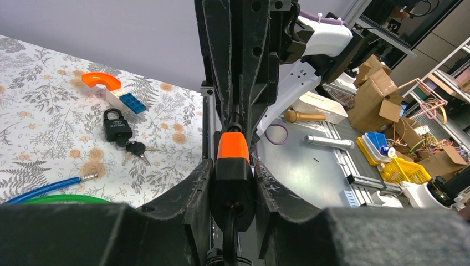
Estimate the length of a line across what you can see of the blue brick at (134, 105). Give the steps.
True span ≈ 6.9 cm
Edge pixels: (123, 94), (142, 112)
Apparent span = √((142 − 123)² + (112 − 94)²) = 26 px
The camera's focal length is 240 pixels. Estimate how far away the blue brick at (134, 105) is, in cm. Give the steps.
Depth = focal length × true span / apparent span = 240 × 6.9 / 26 = 63.7 cm
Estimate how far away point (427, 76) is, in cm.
360.4
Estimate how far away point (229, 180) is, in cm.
11.4
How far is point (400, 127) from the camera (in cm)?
314.3
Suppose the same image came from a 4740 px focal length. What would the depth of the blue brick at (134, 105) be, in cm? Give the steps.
Depth = focal length × true span / apparent span = 4740 × 6.9 / 26 = 1257.9 cm
